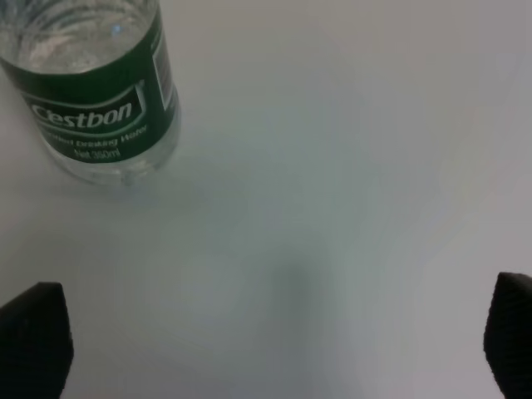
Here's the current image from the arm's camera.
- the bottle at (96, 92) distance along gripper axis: 0.06 m
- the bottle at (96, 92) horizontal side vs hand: left
